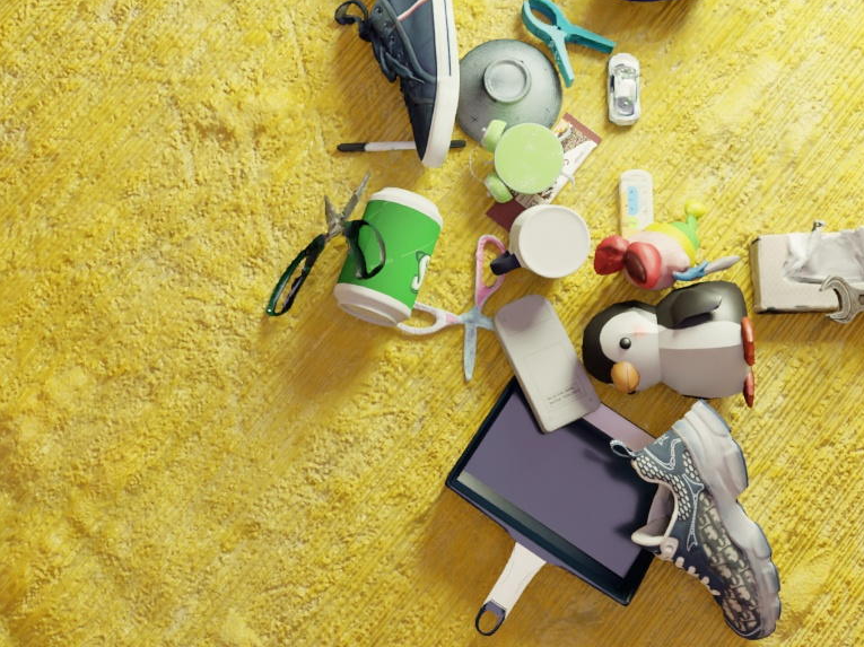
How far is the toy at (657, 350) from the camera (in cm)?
115.2
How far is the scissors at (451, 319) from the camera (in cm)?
119.3
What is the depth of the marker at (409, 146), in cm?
121.9
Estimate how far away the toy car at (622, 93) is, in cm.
123.3
